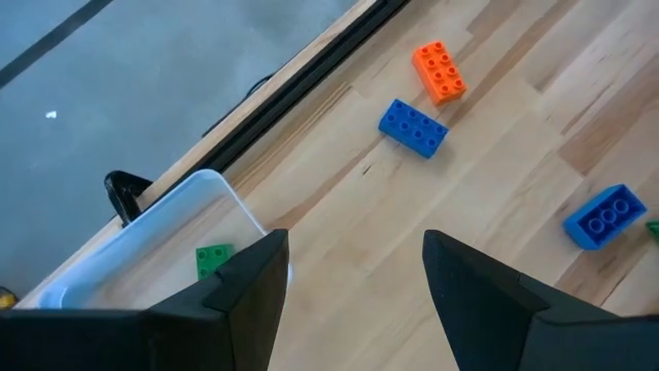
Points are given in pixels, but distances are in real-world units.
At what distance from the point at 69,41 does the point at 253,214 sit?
1.59m

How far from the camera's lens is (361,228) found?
1.117 ft

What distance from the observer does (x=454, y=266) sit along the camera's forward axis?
0.278 feet

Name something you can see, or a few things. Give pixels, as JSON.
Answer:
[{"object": "clear tray", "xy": [154, 231]}]

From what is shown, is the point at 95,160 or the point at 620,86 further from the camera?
the point at 95,160

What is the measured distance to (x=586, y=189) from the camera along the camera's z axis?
0.34 metres

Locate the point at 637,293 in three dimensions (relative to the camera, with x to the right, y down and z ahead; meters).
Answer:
(0.295, 0.101, 0.318)

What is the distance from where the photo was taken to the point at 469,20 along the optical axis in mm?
385

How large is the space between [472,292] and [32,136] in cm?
174.9

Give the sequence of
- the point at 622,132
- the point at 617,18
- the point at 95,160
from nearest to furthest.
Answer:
the point at 622,132, the point at 617,18, the point at 95,160

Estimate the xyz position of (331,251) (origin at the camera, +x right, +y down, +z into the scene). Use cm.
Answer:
(-0.1, 6.4, 33.7)

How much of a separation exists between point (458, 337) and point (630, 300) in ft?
1.15

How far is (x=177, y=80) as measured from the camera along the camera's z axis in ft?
4.36

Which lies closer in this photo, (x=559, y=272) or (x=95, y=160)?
(x=559, y=272)

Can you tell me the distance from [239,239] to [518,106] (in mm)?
331

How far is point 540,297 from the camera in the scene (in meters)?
0.06

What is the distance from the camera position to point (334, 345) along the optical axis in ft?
1.05

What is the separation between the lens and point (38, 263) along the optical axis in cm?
121.8
